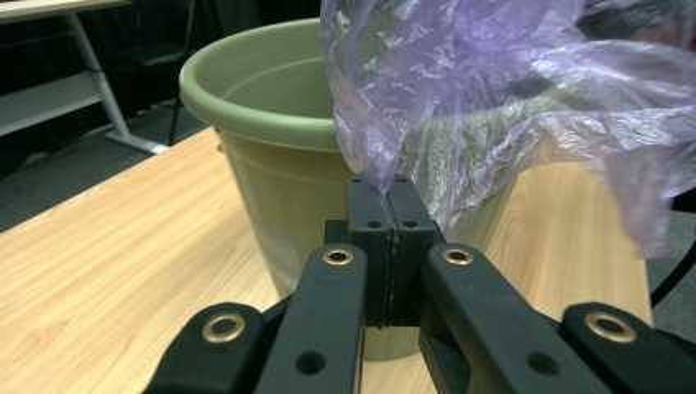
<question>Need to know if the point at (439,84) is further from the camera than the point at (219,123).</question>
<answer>no</answer>
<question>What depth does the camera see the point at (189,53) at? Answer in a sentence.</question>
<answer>It's roughly 185.1 cm from the lens.</answer>
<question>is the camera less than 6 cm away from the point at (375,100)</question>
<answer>no</answer>
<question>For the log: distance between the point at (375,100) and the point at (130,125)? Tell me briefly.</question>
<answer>Just about 244.5 cm.</answer>
